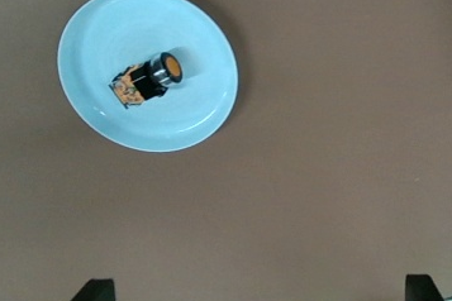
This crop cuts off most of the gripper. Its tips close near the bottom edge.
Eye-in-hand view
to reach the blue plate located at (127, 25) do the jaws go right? nope
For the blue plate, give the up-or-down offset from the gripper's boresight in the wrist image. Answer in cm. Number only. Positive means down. -11.0
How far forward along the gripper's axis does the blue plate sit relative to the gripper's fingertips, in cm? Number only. 34.8
